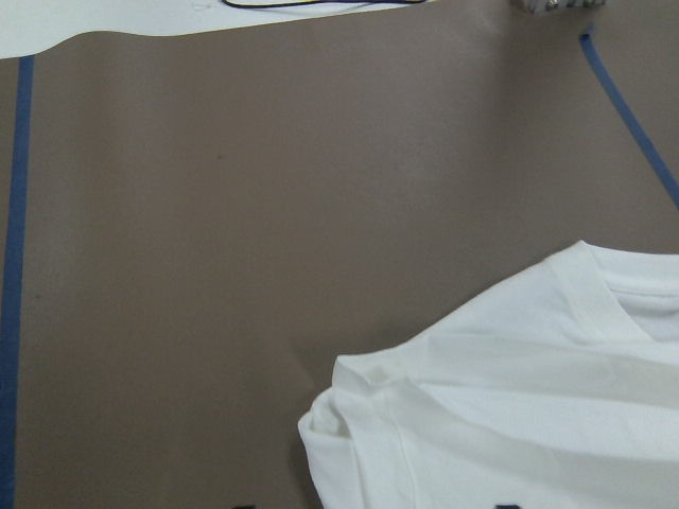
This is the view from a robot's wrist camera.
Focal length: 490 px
The range from the camera to the spot at [370, 193] is 303 millimetres.
The estimated depth of the spot at [191, 410] from the camera is 241 millimetres.
The spot at [351, 335] is at a depth of 262 millimetres.
In the depth comparison of the spot at [495, 35] and the spot at [88, 243], the closer one is the spot at [88, 243].
From the viewpoint of this photo, the spot at [492, 86] is 349 millimetres away.
The spot at [595, 386] appears at a camera distance of 253 millimetres.
